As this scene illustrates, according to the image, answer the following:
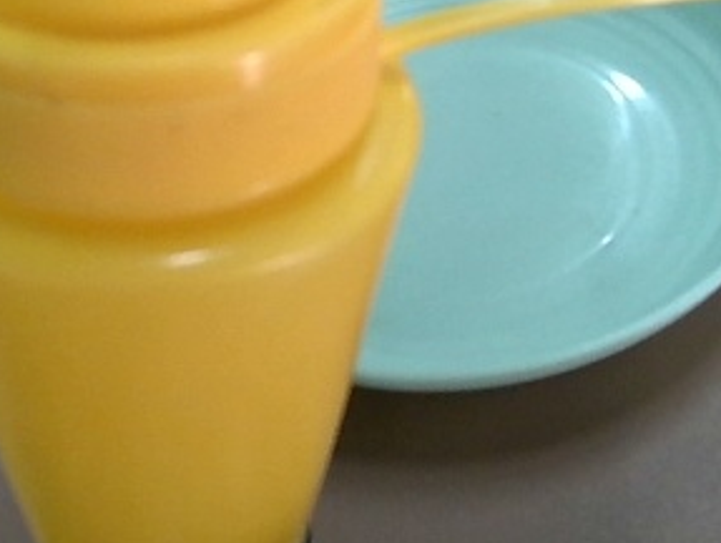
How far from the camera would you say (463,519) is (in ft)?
0.780

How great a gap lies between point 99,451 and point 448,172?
234 mm

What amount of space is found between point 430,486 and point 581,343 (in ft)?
0.166

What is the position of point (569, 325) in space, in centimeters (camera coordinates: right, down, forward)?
(5.0, 1.3, 24.6)

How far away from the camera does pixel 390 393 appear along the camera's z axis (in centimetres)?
26.2

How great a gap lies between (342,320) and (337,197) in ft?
0.038

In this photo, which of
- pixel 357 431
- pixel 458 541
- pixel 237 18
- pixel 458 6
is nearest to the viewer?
pixel 237 18

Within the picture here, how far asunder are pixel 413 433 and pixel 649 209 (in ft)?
0.299

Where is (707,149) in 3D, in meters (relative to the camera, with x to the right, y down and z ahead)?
(0.098, -0.035, 0.284)

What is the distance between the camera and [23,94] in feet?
0.194

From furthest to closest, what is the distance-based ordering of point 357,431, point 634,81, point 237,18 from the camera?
point 634,81 > point 357,431 > point 237,18

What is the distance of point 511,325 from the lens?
0.828 feet

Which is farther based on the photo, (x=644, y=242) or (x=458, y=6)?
(x=458, y=6)

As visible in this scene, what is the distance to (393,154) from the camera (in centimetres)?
7.6

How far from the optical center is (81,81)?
5.9 cm

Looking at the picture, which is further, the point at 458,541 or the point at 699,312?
the point at 699,312

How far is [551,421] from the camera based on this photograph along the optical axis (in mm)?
250

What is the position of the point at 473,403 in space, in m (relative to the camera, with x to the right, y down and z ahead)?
(0.028, 0.033, 0.257)

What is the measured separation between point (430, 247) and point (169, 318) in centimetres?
21.8

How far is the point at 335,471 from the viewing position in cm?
25.0

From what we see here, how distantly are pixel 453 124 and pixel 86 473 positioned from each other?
0.248m

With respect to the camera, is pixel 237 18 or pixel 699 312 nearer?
pixel 237 18

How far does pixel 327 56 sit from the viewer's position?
65mm
